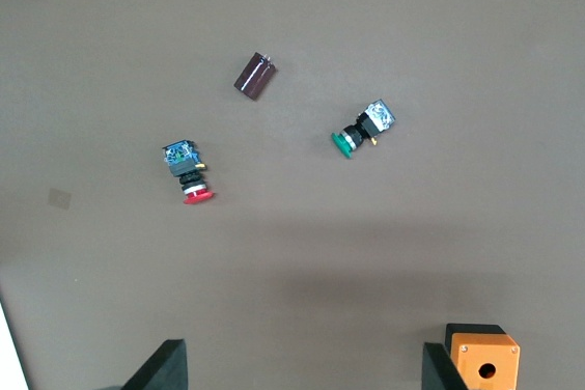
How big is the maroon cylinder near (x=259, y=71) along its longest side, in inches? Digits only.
2.1

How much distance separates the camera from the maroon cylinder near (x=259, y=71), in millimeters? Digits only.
496

